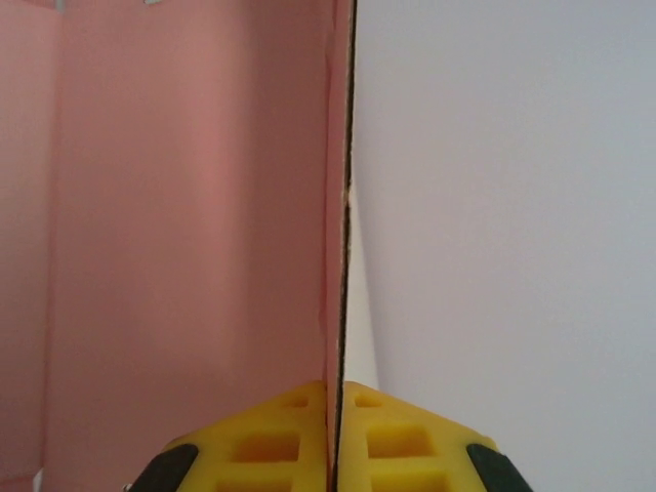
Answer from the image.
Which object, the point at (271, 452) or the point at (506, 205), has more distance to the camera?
the point at (506, 205)
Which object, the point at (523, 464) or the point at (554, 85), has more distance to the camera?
the point at (523, 464)
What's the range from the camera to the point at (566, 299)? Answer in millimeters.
447 mm
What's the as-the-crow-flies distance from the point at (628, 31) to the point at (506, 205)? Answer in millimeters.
201 mm
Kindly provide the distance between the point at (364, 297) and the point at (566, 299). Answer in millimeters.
229 mm
